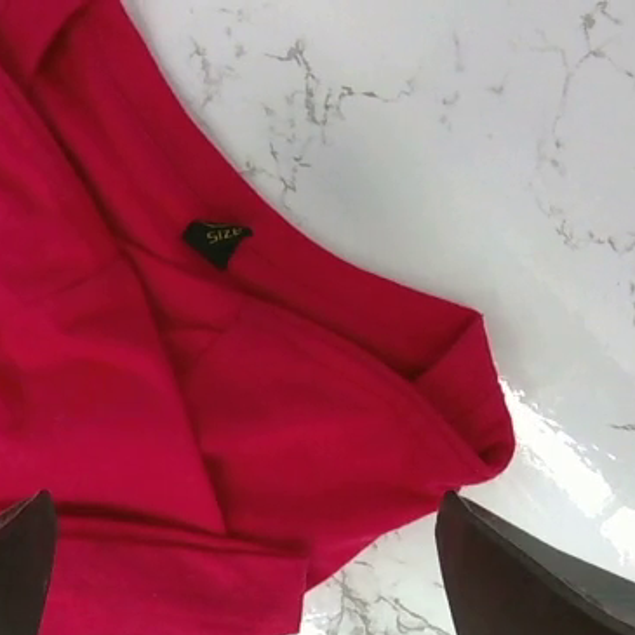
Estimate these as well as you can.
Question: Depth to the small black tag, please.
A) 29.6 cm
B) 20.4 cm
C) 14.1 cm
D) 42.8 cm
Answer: B

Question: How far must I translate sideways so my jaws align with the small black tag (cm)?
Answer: left by 0.8 cm

